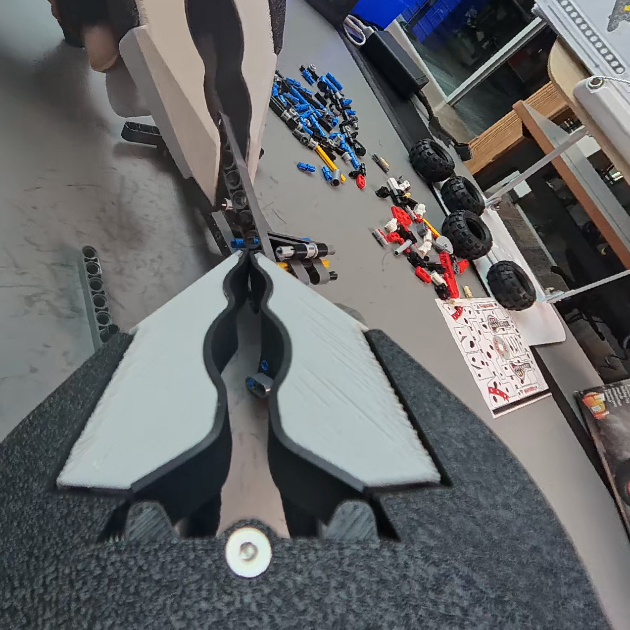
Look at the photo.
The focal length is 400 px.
The spot at pixel column 370, row 98 vs the spot at pixel column 462, row 118, which is nearer the lens?
(A) the spot at pixel column 462, row 118 (B) the spot at pixel column 370, row 98
(B)
Is the spot at pixel column 69, row 123 nearer to the camera than the spot at pixel column 391, row 421, or the other way round?
(A) the spot at pixel column 69, row 123 (B) the spot at pixel column 391, row 421
(B)
For this image, determine the depth of the spot at pixel column 312, row 213.
(A) 30.7 centimeters (B) 61.1 centimeters (C) 121.5 centimeters (D) 15.5 centimeters
(A)
Q: distance between the spot at pixel column 462, row 118 and the spot at pixel column 391, row 421?
(A) 284.1 centimeters (B) 451.1 centimeters
(B)
what depth is the spot at pixel column 629, row 194 at
(A) 705.3 centimeters (B) 336.8 centimeters
(B)
What's the distance from my viewpoint to the spot at pixel column 119, row 181?
(A) 10.1 centimeters (B) 37.8 centimeters (C) 19.6 centimeters
(C)
How much distance lies between the spot at pixel column 629, row 194 and the spot at pixel column 370, row 98, point to point?
(A) 368.5 centimeters (B) 1459.1 centimeters (C) 733.3 centimeters (D) 185.2 centimeters
(A)
